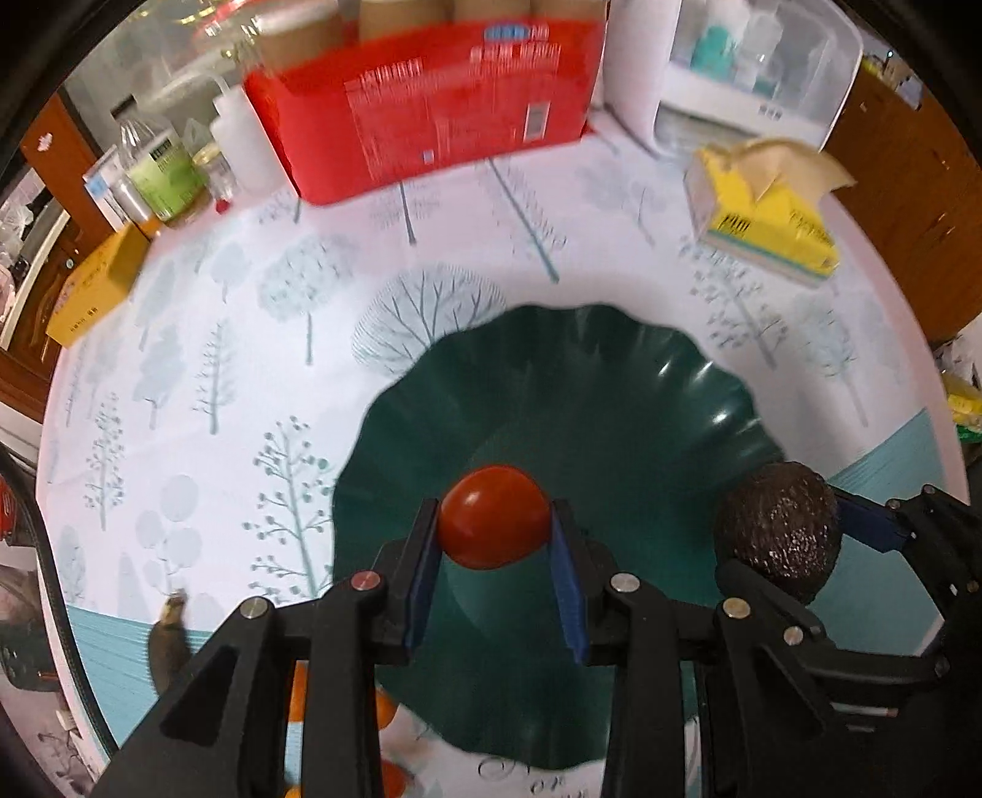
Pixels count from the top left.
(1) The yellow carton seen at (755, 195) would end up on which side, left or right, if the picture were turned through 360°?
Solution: Right
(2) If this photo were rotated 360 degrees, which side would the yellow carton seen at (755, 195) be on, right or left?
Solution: Right
